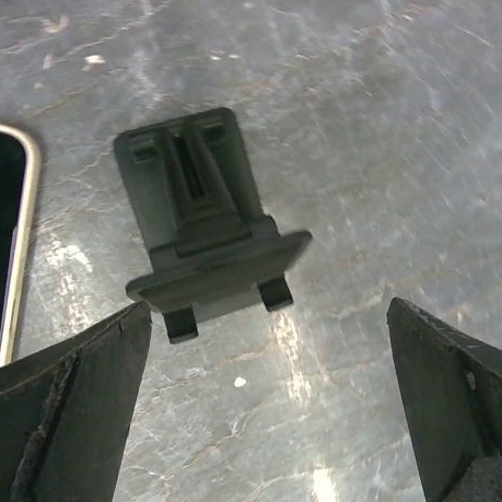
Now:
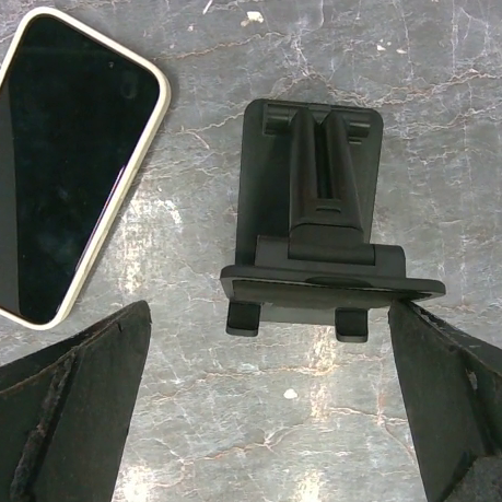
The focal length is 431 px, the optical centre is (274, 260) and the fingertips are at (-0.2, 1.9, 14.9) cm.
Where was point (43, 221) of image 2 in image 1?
out of view
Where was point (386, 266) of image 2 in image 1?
[261, 233]
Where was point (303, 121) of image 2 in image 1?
[163, 139]
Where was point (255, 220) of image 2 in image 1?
[153, 238]
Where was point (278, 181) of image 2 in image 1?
[161, 197]
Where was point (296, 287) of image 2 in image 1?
[194, 278]
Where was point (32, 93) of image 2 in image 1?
out of view
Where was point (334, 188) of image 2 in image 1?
[204, 186]
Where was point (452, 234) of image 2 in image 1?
[330, 198]
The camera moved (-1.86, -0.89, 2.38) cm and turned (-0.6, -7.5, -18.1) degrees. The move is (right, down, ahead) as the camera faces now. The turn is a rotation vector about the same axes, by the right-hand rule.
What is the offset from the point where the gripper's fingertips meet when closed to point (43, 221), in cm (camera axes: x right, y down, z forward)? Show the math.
Match in image 1: out of view, so can't triangulate
Depth by eye ≈ 21.7 cm
Right of the camera ≈ -11.8 cm
Down from the camera ≈ -2.0 cm
From the fingertips = (right, down, depth) - fingertips = (-11.8, -2.0, 21.7) - (-0.2, 1.9, 14.9) = (-11.6, -3.9, 6.8) cm
Is that point where the fingertips would close? no
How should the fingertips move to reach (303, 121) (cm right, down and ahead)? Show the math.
Match in image 1: (163, 139)
Lens distortion: small
With the camera's turn undone = (163, 139) rotated by (0.6, 7.5, 18.1) degrees = (263, 117)
Disparity in x = 263 - 303 = -40 px
Pixels from centre = 263 - 274 = -11 px
Depth = (focal length · move right - pixels from centre · move ahead) / disparity = (431 · (-1.86) - (-11) · 2.38) / (-40) = (-801.66 - (-26.18)) / (-40) = -775.48 / (-40) = 19.4 cm
Right of the camera = (x - centre x) · depth / focal length = (303 - 274) · 19.4 / 431 = 1.3 cm
Down from the camera = (y - centre y) · depth / focal length = (121 - 260) · 19.4 / 431 = -6.3 cm
From the fingertips = (right, down, depth) - fingertips = (1.3, -6.3, 19.4) - (-0.2, 1.9, 14.9) = (1.5, -8.2, 4.5) cm
Is that point where the fingertips would close? no
